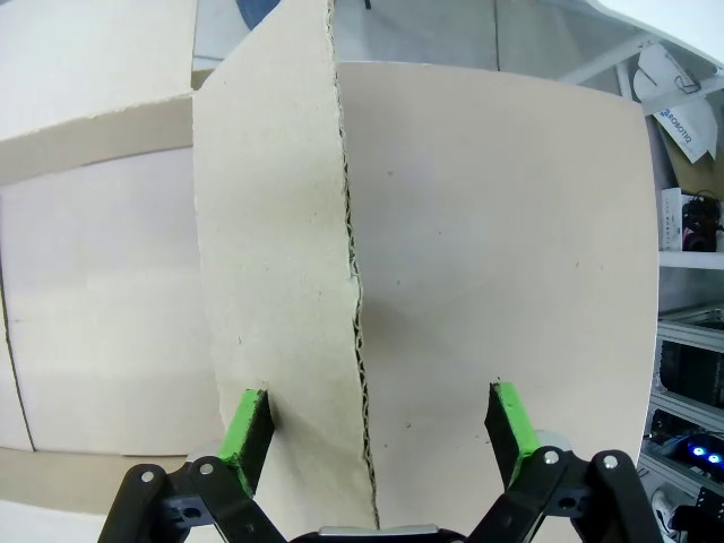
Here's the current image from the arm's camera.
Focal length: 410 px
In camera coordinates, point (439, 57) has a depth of 106.4 cm.
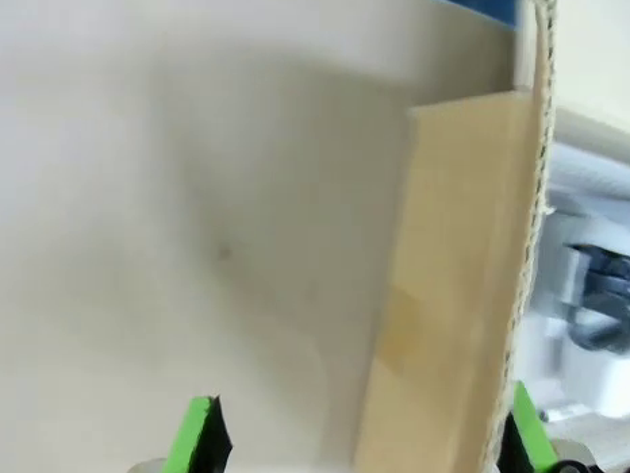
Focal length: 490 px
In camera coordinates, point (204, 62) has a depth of 25.2 cm.
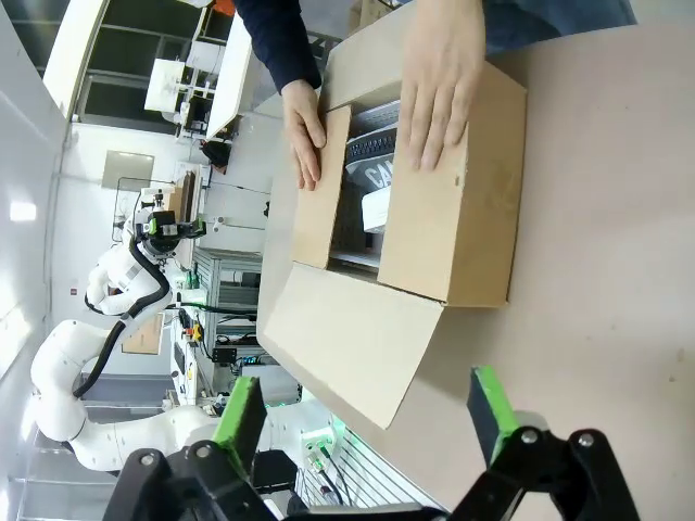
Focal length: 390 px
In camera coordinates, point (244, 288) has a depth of 239.9 cm.
